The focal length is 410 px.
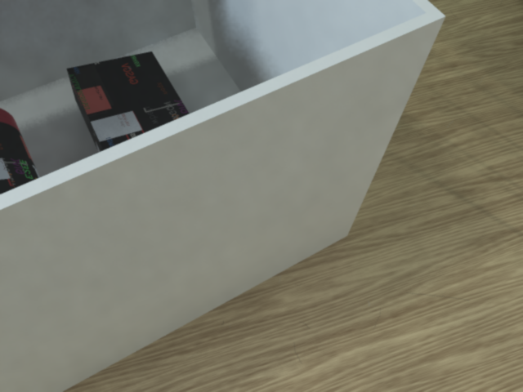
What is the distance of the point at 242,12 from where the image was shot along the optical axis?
1.078 feet

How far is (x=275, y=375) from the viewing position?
0.303 metres

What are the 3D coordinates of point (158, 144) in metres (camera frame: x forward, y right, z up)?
(0.135, -0.033, 0.017)

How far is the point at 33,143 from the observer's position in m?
0.399

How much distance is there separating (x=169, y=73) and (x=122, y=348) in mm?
281

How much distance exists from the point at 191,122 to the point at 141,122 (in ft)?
0.763

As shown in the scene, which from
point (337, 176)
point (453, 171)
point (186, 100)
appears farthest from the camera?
point (186, 100)

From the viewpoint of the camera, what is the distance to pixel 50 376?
0.260 m

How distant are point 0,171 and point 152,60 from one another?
0.606 feet

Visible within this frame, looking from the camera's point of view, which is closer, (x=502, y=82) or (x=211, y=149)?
(x=211, y=149)

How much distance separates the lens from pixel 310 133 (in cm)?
17.9

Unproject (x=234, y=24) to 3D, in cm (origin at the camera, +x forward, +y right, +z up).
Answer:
(35.6, -2.3, 14.7)

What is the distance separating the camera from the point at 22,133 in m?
0.405

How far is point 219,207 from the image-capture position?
0.192 m

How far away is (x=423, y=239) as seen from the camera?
352mm

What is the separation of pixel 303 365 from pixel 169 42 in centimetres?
35.9

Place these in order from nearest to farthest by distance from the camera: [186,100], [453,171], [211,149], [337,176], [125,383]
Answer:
[211,149] < [337,176] < [125,383] < [453,171] < [186,100]

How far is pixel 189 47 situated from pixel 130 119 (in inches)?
5.83

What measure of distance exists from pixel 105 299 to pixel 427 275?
0.249m

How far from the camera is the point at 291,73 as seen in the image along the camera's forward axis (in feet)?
0.480

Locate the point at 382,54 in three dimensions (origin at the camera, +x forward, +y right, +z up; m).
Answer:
(0.159, 0.046, 0.054)

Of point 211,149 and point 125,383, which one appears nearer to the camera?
point 211,149

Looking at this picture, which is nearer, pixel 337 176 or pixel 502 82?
pixel 337 176
